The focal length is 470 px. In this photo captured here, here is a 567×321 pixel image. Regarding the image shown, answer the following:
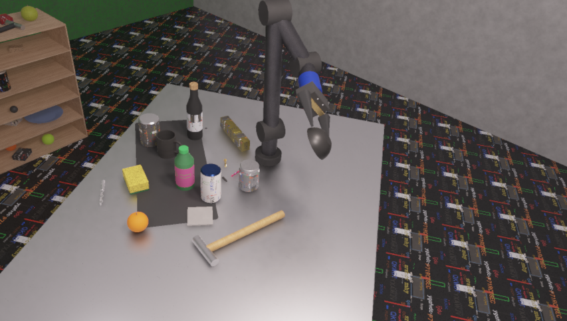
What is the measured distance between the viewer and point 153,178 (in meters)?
1.621

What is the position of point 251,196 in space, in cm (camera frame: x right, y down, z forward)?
(-11.1, 12.5, 159.5)

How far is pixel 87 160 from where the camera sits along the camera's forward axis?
2755mm

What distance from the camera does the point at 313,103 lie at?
1.435 m

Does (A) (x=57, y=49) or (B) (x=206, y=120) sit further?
(A) (x=57, y=49)

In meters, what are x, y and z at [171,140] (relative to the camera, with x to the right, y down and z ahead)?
(-0.402, -0.071, 1.674)

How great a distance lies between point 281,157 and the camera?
1.758 m

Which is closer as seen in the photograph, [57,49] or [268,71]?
[268,71]

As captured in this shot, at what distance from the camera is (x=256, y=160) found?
5.730 ft

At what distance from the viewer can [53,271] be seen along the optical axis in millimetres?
1282

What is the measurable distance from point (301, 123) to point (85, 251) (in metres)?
1.009

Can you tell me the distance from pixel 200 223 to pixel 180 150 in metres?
0.244

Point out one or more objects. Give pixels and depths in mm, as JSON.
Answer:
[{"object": "mug", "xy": [167, 144], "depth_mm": 1673}, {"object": "tile", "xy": [200, 216], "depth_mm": 1489}, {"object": "sponge", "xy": [135, 179], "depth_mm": 1548}, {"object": "jar", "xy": [249, 175], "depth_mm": 1562}]

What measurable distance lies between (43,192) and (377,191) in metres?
1.830

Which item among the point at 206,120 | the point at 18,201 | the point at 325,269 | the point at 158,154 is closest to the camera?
the point at 325,269

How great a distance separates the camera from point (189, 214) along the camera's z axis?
4.894ft

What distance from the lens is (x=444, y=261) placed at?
7.817 feet

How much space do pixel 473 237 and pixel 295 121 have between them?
4.157 ft
